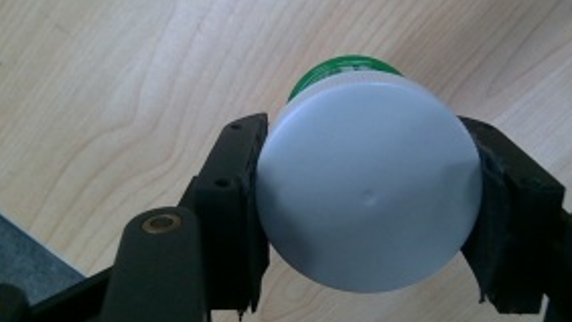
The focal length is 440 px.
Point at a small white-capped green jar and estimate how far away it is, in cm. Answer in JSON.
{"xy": [370, 179], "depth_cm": 8.4}
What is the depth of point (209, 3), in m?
0.194
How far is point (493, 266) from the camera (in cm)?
8.0
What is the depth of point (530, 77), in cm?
19.4
